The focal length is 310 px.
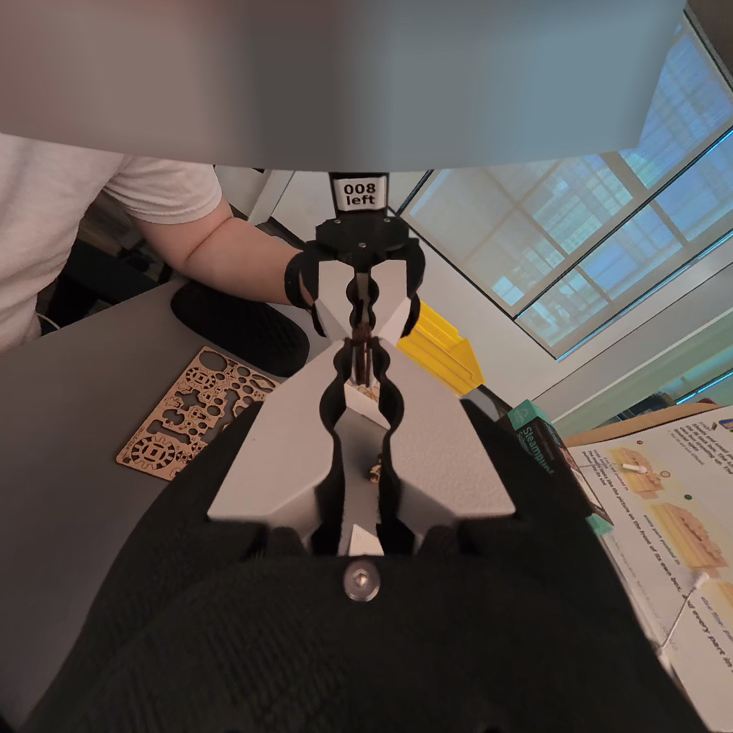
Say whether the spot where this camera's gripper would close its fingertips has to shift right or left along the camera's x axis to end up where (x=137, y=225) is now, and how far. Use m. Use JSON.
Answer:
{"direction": "left", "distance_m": 0.261}

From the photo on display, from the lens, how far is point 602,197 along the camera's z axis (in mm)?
2560

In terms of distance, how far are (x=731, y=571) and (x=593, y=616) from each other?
42.4 centimetres

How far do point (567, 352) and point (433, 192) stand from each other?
2135 millimetres

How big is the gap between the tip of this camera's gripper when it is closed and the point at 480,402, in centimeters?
71.6

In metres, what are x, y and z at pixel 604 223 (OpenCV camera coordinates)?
(2.057, -1.234, 2.654)

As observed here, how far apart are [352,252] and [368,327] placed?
7.3 centimetres

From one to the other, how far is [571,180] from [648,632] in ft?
10.480

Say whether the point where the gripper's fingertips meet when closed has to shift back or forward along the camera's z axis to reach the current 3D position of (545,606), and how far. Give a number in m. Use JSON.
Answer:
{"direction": "back", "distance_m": 0.106}

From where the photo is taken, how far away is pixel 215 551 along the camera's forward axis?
0.058 metres

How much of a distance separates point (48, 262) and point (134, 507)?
223mm

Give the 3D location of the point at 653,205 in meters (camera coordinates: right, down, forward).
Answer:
(2.391, -1.336, 2.560)

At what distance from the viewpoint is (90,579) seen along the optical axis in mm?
189

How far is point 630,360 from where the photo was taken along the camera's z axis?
2.884 m

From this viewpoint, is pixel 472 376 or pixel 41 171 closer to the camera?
pixel 41 171

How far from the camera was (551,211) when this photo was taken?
2.646 meters

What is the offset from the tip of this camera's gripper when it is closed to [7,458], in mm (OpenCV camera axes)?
(-233, 73, 48)

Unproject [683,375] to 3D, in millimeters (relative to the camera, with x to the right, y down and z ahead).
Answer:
(2904, 82, 2820)

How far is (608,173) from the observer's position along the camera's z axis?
2.476 metres

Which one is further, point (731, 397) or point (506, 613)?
point (731, 397)

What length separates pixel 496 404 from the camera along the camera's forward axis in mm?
3547

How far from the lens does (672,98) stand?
2216 millimetres

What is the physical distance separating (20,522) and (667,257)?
4.005 meters

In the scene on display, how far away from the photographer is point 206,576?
0.177 ft

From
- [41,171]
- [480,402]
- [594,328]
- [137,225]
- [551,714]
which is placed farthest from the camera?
[594,328]

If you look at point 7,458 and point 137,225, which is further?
point 137,225

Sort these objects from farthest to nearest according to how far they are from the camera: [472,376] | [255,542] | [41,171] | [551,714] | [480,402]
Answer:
[480,402] → [472,376] → [41,171] → [255,542] → [551,714]
